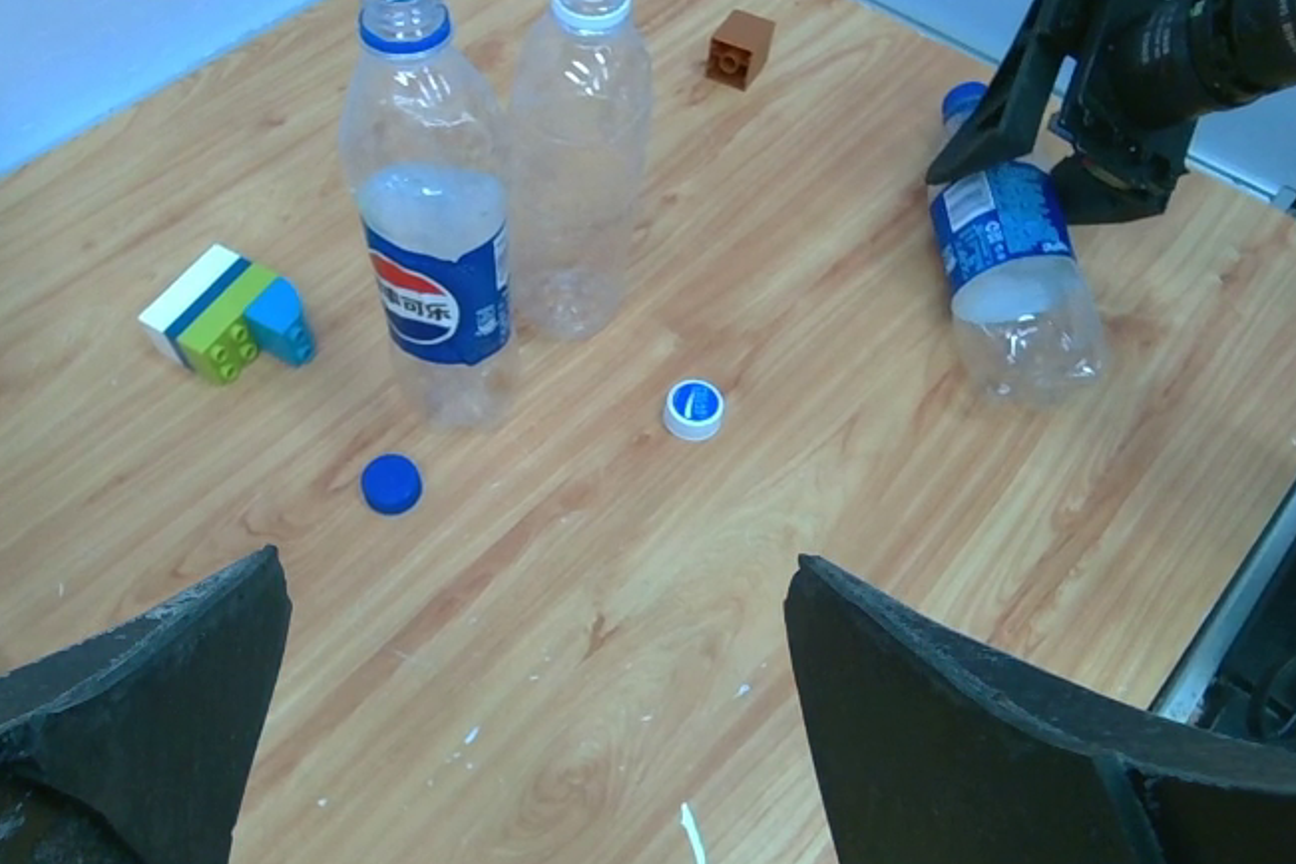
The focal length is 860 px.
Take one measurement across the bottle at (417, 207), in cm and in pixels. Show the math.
Actual span: about 5.7 cm
Endpoints: (360, 210), (507, 203)
Span in the image = sqrt((507 - 360)^2 + (210 - 203)^2) = 147 px
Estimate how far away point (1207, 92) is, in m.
0.384
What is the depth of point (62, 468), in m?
0.458
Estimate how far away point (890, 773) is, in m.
0.107
